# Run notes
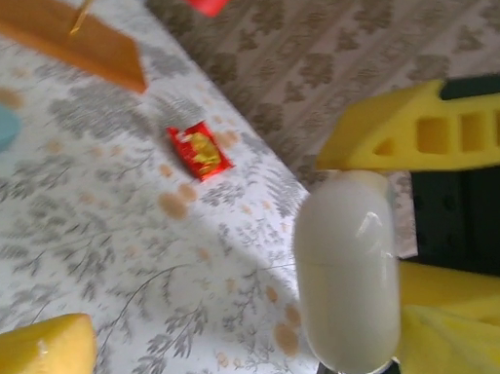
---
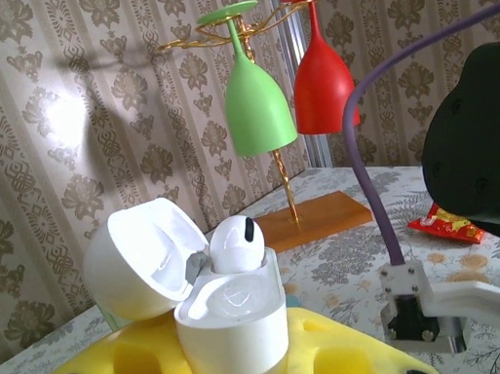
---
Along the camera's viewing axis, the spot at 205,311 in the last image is 2.6 inches out.
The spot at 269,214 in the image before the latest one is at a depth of 23.1 inches.
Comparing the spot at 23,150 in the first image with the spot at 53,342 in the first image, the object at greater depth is the spot at 23,150 in the first image.
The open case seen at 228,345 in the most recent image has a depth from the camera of 2.4 inches.
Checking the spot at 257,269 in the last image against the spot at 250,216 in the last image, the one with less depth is the spot at 257,269 in the last image.
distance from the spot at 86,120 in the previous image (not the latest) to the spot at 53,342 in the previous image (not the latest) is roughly 15.7 inches
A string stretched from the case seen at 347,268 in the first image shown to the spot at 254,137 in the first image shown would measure 26.1 inches.
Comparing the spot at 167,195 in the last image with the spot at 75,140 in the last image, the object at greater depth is the spot at 167,195 in the last image.
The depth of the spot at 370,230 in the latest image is 22.3 inches.
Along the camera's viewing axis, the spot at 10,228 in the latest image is 20.1 inches out.
